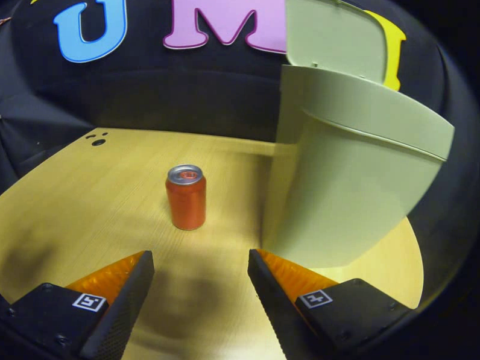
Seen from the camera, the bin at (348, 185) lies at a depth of 159 mm.
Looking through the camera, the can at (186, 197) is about 274 mm away.
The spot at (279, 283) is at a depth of 97 mm.
